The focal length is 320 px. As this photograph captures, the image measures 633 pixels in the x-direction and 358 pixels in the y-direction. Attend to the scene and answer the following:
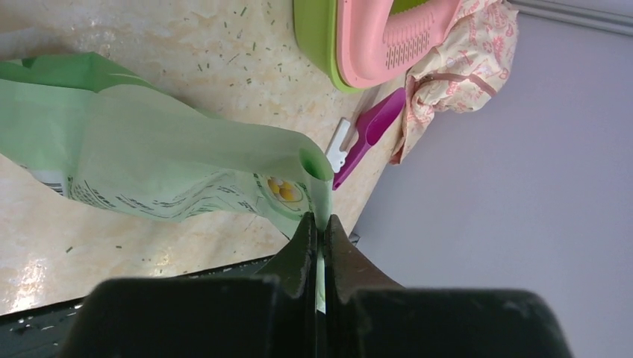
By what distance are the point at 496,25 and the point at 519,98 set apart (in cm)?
19.9

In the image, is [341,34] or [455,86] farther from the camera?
[455,86]

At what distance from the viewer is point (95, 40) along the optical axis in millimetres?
237

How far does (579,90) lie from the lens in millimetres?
733

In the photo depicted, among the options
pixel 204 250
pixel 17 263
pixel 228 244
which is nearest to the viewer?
pixel 17 263

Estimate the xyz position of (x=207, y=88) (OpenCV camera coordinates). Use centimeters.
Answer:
(-11.8, -9.3, 33.0)

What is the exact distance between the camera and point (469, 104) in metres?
0.76

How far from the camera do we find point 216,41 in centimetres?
31.4

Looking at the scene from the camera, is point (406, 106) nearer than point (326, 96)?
No

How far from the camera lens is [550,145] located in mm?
756

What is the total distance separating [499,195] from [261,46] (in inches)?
27.74

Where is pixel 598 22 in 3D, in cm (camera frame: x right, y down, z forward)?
(61.1, -34.7, 70.6)

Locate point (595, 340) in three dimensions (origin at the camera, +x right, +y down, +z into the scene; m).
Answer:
(0.597, 0.353, 0.697)

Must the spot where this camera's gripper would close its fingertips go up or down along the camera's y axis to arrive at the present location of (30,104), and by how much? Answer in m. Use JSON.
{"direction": "up", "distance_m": 0.063}

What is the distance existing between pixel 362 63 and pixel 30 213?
328mm

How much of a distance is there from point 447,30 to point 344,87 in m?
0.21

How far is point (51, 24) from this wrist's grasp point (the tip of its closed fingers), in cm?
22.8

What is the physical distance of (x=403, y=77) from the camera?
688 millimetres

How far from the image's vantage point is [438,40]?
1.543 feet

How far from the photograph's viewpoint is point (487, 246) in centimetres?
81.1

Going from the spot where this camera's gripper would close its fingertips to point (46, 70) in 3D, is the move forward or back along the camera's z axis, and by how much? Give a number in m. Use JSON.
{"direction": "forward", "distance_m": 0.046}

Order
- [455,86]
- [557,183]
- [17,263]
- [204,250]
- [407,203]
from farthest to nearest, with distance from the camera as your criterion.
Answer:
[407,203], [557,183], [455,86], [204,250], [17,263]

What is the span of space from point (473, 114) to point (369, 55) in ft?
2.03

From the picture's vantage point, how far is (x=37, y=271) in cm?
28.3

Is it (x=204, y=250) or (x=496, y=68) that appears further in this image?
(x=496, y=68)

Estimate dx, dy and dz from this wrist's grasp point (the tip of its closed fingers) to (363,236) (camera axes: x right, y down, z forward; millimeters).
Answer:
(128, 153, 827)

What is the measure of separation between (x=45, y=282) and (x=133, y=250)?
3.06 inches
